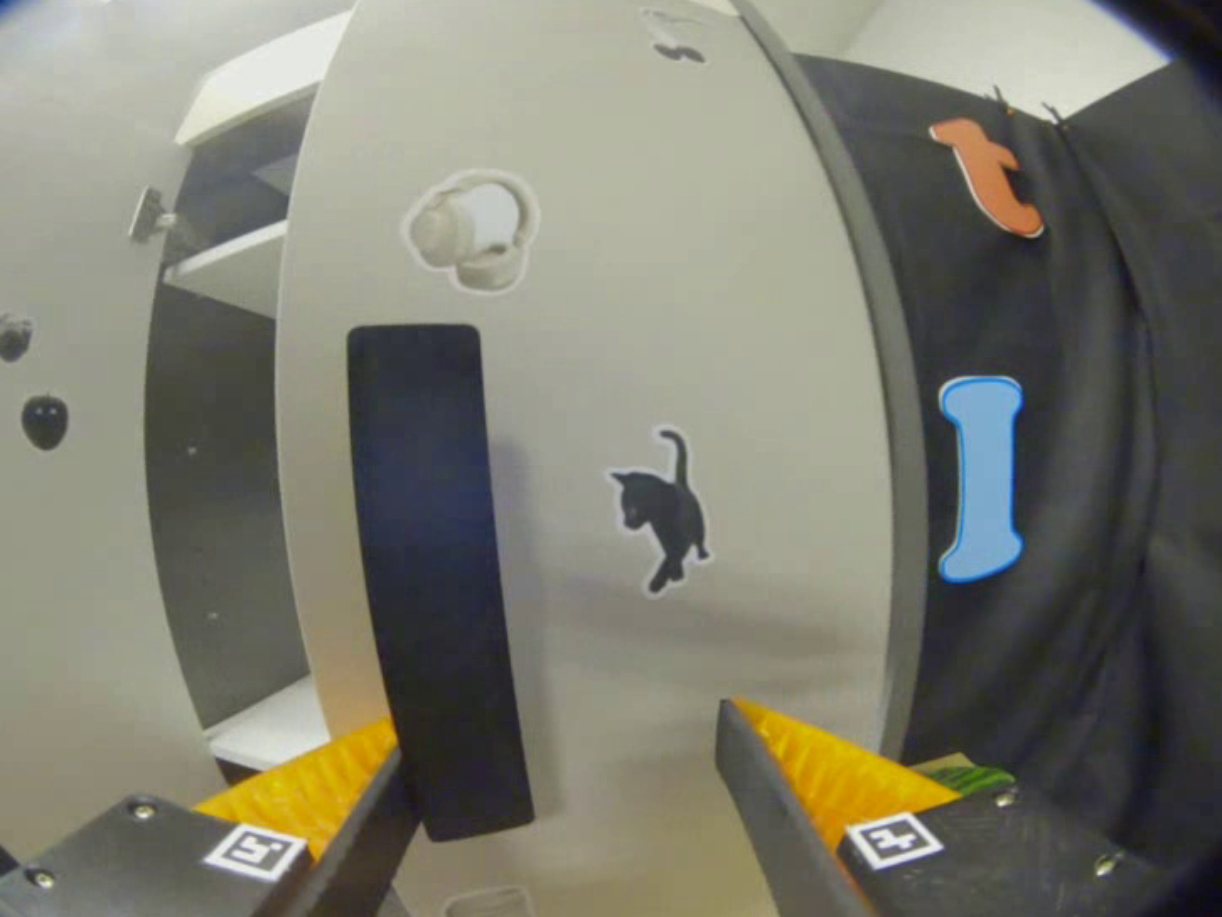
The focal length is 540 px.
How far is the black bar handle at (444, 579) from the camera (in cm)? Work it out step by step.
Actual span ≈ 3.1 cm
Endpoints: (366, 588), (500, 573)
Apparent span = √((500 - 366)² + (588 - 573)²) = 135 px
Depth = focal length × actual span / apparent span = 540 × 3.1 / 135 = 12.4 cm
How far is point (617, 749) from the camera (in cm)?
15.3
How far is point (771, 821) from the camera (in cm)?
8.9
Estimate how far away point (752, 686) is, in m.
0.164
